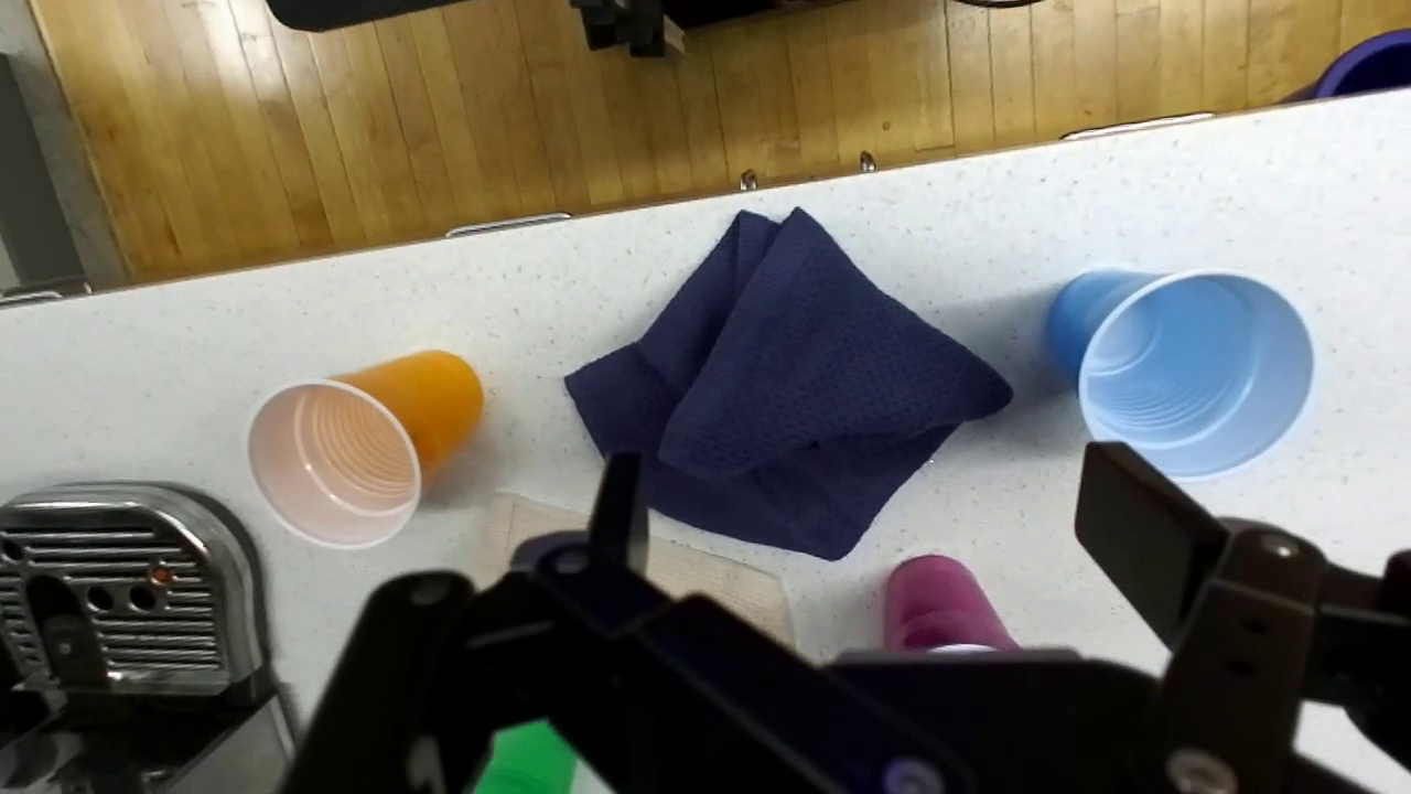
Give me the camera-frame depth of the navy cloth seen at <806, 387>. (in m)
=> ~0.418 metres
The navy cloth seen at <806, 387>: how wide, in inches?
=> ~7.2 inches
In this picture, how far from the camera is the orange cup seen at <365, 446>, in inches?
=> ~18.3 inches
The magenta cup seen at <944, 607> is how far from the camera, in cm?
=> ~44.2 centimetres
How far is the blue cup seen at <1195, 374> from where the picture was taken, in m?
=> ~0.398 metres
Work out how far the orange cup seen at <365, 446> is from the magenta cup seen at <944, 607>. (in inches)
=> ~13.3 inches
